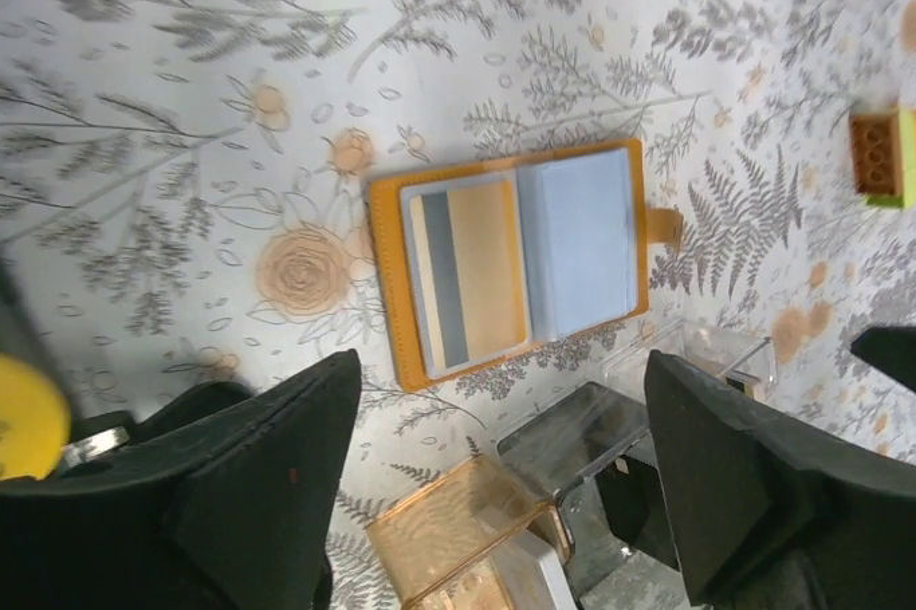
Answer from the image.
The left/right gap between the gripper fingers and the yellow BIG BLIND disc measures 13.6 cm to the left.
